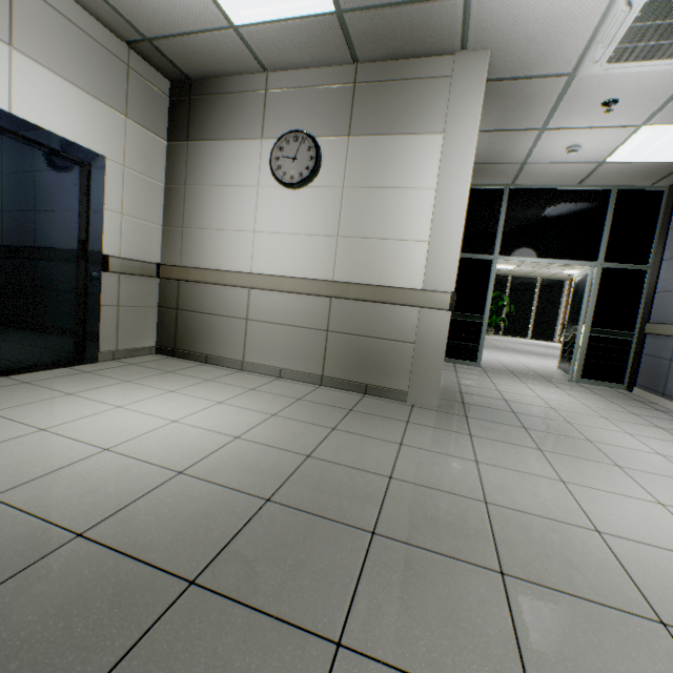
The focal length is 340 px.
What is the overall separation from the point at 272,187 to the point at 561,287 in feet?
59.8

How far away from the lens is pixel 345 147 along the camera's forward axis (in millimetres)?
3443

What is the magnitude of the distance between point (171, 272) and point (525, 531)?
422 centimetres

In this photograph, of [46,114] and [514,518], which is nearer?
[514,518]

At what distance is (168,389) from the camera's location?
2.99 m

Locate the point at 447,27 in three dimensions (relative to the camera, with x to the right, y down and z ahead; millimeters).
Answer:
(922, -2565, 2797)

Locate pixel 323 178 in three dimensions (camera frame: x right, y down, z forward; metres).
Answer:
(-0.14, -1.66, 3.54)

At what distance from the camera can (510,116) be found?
392cm

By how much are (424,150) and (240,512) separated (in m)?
3.34

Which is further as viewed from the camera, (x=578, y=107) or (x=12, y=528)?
(x=578, y=107)

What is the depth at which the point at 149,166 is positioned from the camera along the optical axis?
391cm

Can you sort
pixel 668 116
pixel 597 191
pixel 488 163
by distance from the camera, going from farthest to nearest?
1. pixel 597 191
2. pixel 488 163
3. pixel 668 116

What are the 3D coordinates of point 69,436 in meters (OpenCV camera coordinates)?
(-1.54, 0.58, 1.95)

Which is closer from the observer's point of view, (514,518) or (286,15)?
(514,518)

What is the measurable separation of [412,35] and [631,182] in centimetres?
464

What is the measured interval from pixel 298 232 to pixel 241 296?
990mm

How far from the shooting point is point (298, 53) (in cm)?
329

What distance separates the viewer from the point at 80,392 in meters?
2.67

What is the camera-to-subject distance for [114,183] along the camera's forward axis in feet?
11.6

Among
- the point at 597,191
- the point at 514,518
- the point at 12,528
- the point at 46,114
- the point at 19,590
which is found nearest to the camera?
the point at 19,590

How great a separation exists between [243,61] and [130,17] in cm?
101

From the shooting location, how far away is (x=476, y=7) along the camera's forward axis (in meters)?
2.58

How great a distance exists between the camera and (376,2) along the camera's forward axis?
104 inches
